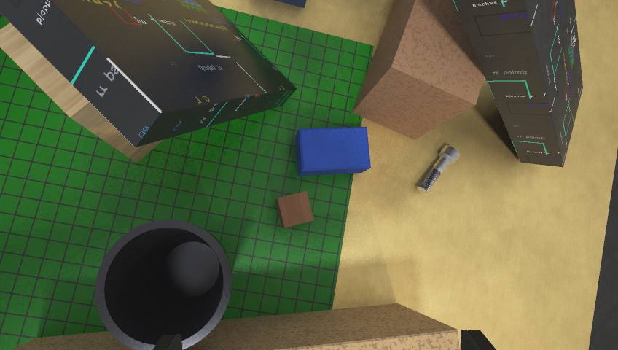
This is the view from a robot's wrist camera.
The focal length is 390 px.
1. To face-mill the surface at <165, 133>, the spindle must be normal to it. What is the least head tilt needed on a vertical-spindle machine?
90°
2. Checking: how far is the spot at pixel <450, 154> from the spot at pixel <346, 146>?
8 cm
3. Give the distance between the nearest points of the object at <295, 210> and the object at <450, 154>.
8 cm
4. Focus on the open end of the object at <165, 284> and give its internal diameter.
5 cm
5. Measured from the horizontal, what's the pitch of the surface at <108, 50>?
56°
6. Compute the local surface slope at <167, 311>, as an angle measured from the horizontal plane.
84°
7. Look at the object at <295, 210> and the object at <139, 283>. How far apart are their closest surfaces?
4 cm
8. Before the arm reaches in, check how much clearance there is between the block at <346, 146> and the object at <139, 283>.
7 cm
